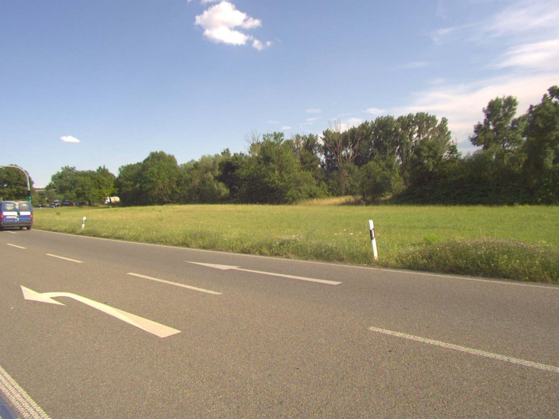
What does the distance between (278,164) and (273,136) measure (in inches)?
197

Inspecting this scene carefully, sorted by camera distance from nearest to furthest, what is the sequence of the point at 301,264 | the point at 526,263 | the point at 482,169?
1. the point at 526,263
2. the point at 301,264
3. the point at 482,169

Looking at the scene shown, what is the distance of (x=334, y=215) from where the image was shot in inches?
1097

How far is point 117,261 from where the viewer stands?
10383mm

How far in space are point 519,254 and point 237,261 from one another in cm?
654

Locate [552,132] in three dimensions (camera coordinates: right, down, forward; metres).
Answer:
(24.65, -6.73, 33.61)

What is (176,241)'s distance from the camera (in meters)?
14.8

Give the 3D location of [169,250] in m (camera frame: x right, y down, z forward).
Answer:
(-3.83, 1.40, 12.96)

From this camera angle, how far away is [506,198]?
119 feet

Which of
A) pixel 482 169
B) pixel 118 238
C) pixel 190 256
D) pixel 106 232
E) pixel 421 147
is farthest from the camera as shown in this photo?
pixel 421 147

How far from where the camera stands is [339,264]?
30.0 feet

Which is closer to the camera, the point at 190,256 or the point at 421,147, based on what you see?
the point at 190,256

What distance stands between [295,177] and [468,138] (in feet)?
87.2

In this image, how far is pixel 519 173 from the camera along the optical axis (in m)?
36.7

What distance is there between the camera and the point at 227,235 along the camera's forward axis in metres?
15.2

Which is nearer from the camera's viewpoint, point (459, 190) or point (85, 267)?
point (85, 267)

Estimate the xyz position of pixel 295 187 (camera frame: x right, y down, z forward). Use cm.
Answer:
(280, -372, 6343)

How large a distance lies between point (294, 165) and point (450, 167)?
3510 centimetres

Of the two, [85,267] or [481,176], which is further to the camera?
[481,176]

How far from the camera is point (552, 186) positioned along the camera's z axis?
109 ft

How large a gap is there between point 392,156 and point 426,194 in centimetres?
2448

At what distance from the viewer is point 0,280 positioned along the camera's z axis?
26.1 ft

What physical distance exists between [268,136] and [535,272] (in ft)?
211
